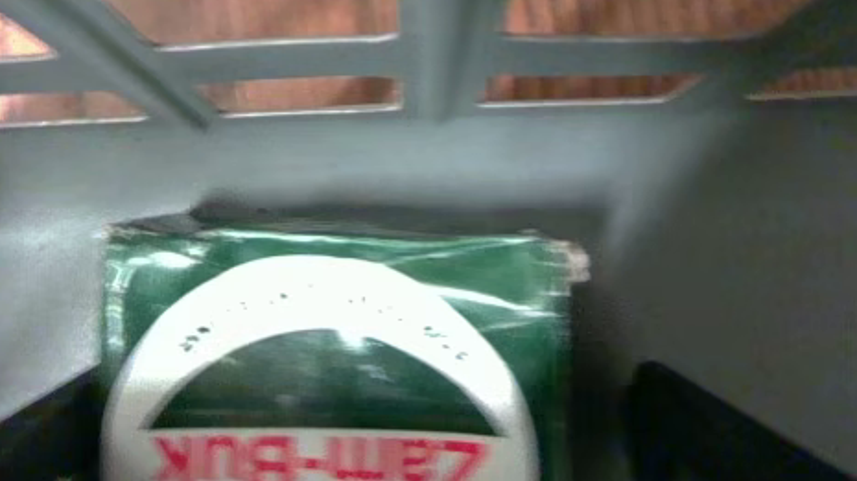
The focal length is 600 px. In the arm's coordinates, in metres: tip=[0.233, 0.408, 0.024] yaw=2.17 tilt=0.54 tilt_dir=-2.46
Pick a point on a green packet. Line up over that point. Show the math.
Green packet: at (336, 362)
Spot straight below the gripper: (365, 398)
Gap right in the picture ≈ -0.003 m
Gap up in the picture ≈ 0.009 m
Picture right, in the arm's axes = (cos(yaw), sin(yaw)) = (cos(2.17), sin(2.17)) = (-0.564, 0.826)
Picture up, in the arm's axes = (-sin(yaw), cos(yaw)) = (-0.826, -0.564)
Move = gap right × picture right + gap up × picture up = -0.003 × (-0.564, 0.826) + 0.009 × (-0.826, -0.564) = (-0.006, -0.008) m
Goal = tip + move = (0.233, 0.408) + (-0.006, -0.008) = (0.227, 0.400) m
Length of the move = √((-0.006)² + (-0.008)²) = 0.010 m
Lined up before the move (within 0.02 m)? 0.010 < 0.02, so yes
